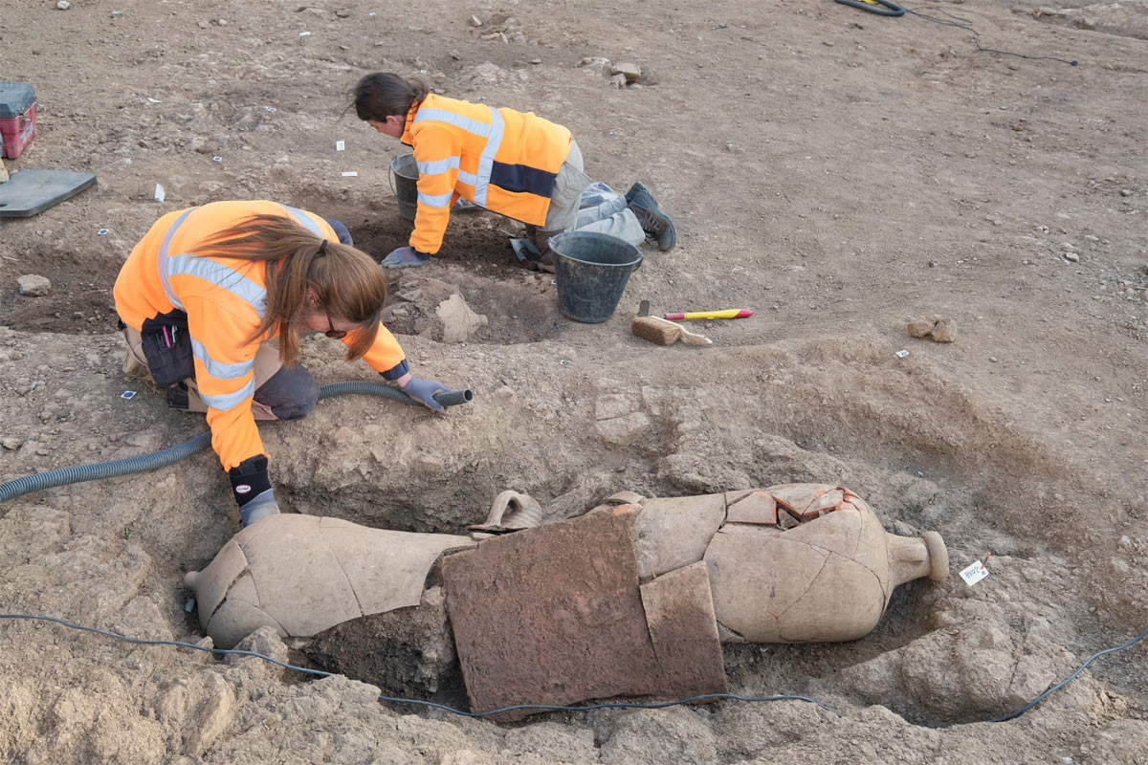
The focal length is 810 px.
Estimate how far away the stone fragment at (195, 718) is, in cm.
229.3
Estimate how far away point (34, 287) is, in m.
4.504
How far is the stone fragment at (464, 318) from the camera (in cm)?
451.2
